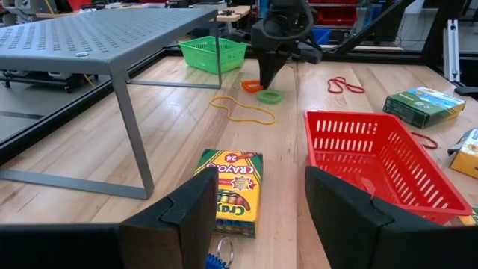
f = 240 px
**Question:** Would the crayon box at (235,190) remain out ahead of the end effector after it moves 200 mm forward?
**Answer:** No.

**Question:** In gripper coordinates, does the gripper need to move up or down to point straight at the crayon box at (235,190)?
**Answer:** Down.

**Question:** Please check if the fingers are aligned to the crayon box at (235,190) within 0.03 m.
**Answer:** No.

